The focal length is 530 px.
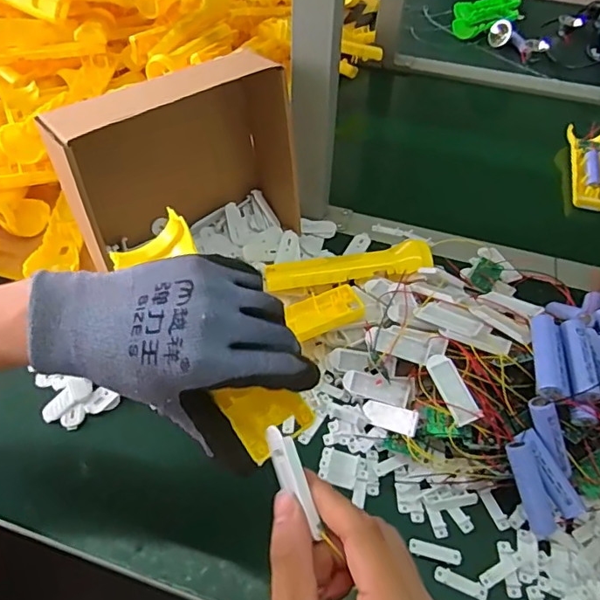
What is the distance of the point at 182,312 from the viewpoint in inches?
10.59

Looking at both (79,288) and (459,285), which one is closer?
(79,288)

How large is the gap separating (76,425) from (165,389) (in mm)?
225

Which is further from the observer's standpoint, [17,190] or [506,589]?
[17,190]

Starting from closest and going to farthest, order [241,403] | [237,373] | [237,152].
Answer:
[237,373], [241,403], [237,152]

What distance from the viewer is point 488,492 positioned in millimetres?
424

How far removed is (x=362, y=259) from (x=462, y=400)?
0.170 meters

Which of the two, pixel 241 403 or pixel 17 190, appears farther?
pixel 17 190

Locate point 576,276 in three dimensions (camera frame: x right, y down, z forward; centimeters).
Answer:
(30.0, -2.6, 57.3)

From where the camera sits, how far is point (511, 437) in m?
0.411

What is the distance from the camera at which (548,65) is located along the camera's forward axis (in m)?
0.876

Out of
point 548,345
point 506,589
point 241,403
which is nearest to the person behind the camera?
point 241,403

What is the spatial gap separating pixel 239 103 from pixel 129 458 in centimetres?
34.6

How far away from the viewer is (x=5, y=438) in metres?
0.447

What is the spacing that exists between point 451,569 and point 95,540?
269mm

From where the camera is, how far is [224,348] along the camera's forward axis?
0.267 m

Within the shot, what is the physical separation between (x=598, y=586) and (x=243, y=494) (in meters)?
0.263

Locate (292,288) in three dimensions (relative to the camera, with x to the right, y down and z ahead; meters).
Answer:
(-0.008, -0.011, 0.510)

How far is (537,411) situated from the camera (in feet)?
1.317

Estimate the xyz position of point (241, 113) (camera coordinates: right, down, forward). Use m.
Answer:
(-0.059, -0.188, 0.525)

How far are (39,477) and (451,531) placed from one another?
1.080 ft

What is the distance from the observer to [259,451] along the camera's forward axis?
0.981 feet

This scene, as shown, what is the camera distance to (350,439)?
0.451m
